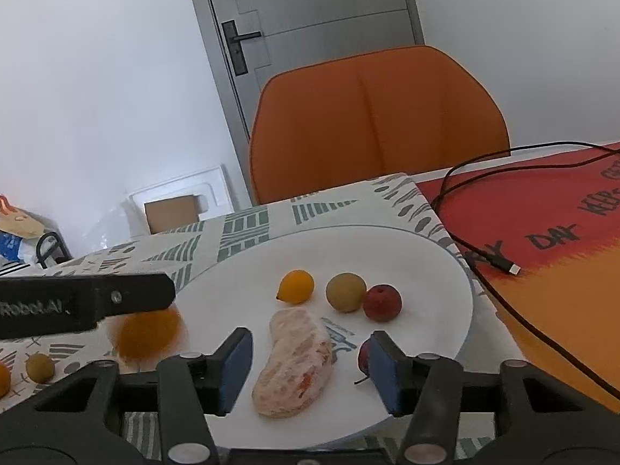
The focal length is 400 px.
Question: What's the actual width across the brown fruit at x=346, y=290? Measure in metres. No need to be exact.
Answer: Approx. 0.03 m

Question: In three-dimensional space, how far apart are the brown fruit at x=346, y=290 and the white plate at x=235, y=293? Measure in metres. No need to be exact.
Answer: Approx. 0.09 m

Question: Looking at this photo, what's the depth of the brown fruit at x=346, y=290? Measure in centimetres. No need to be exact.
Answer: Approx. 27 cm

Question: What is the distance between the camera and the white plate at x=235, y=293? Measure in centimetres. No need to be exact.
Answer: Approx. 30 cm

